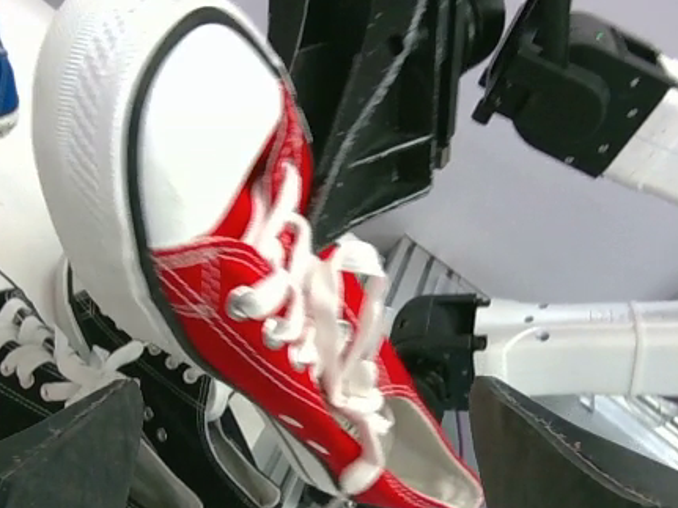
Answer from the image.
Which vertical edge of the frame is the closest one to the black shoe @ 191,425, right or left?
left
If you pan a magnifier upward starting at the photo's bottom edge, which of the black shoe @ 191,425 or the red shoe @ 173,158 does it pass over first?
the black shoe
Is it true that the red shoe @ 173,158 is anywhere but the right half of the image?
yes
